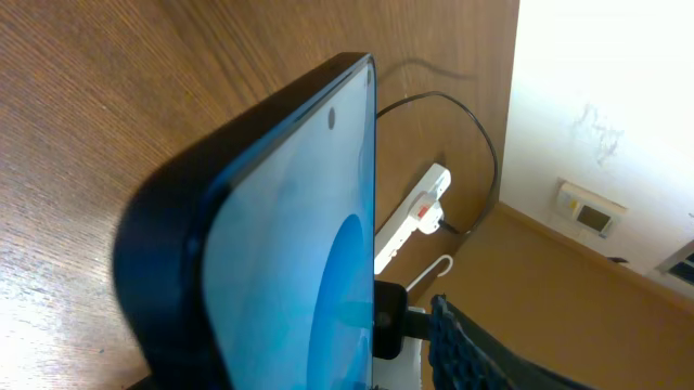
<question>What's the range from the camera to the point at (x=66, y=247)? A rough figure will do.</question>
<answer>I'd say 24 centimetres.</answer>
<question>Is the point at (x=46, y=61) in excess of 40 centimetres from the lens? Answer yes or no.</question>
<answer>No.</answer>
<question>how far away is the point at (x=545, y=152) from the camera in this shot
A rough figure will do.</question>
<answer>Around 72 centimetres.</answer>
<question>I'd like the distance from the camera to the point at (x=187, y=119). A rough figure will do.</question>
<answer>Close to 26 centimetres.</answer>
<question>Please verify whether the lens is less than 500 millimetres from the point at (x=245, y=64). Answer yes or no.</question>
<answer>Yes.</answer>
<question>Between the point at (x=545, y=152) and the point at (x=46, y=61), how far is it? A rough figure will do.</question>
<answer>My estimate is 78 centimetres.</answer>
